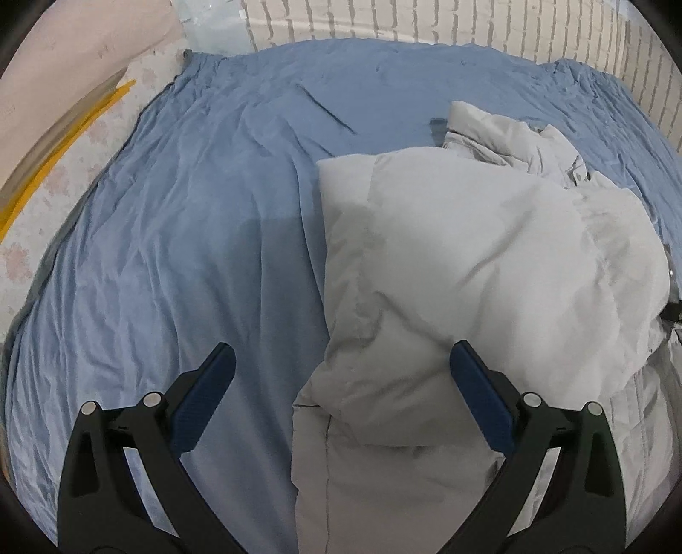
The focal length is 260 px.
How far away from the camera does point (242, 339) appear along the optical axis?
20.1 cm

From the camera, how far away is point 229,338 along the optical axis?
20.1cm

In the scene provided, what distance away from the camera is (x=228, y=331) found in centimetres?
20.4
